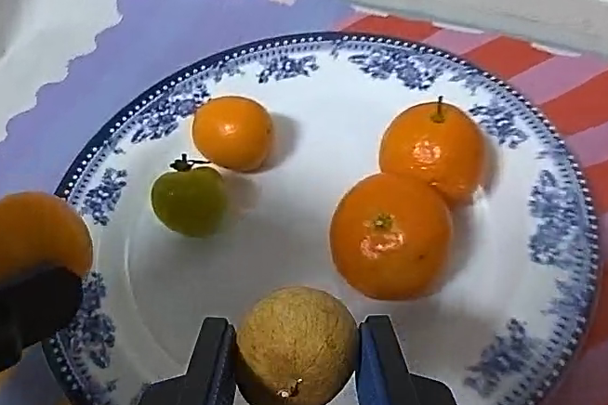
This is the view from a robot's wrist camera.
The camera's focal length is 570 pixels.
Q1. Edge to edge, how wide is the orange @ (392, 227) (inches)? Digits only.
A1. 1.5

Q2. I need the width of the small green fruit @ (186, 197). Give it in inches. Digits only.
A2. 1.2

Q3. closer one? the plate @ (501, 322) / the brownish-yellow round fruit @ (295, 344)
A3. brownish-yellow round fruit

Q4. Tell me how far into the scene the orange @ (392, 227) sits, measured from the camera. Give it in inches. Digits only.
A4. 6.9

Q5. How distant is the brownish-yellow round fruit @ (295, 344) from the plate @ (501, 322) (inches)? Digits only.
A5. 3.8

